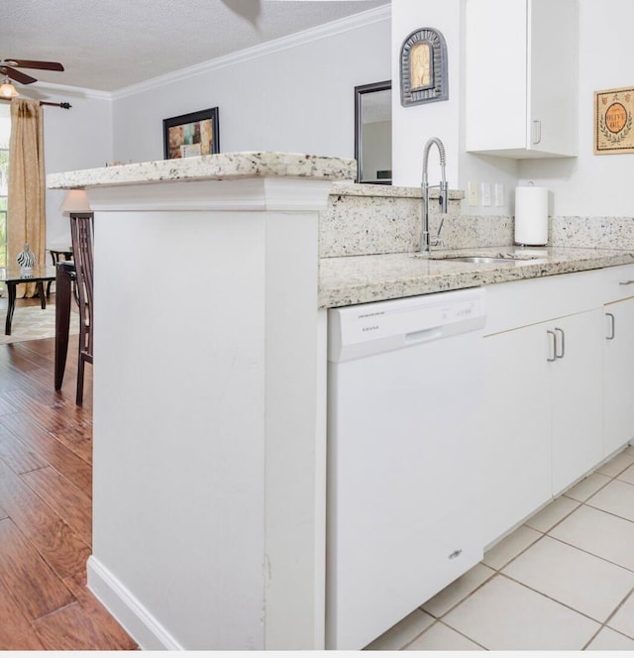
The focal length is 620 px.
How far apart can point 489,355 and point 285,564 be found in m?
0.84

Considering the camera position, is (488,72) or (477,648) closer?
(477,648)

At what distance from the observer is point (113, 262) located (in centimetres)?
142

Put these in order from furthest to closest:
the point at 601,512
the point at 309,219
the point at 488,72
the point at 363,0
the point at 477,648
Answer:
1. the point at 363,0
2. the point at 488,72
3. the point at 601,512
4. the point at 477,648
5. the point at 309,219

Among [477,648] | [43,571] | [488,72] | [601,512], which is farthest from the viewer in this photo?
[488,72]

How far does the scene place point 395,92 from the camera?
273 centimetres

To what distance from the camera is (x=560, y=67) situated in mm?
2623

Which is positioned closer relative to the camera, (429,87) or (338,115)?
(429,87)

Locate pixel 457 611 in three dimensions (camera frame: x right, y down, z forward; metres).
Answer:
(0.35, 0.70, 1.53)

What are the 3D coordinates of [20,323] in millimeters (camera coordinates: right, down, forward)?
(-2624, -48, 5453)

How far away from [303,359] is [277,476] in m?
0.20

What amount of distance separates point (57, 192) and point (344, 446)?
7281mm

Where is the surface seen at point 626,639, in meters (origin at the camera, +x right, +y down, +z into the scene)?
(0.72, 0.72, 1.43)

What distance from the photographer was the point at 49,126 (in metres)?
7.28

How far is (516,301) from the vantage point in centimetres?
173

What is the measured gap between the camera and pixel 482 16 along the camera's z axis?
8.13 ft

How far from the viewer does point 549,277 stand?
190 cm

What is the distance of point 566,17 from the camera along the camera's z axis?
8.64 feet

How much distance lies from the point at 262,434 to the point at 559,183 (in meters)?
2.37

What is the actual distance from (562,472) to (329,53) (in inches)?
165

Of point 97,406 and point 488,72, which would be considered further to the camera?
point 488,72

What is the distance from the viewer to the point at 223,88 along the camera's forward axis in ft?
20.0

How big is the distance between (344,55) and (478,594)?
176 inches
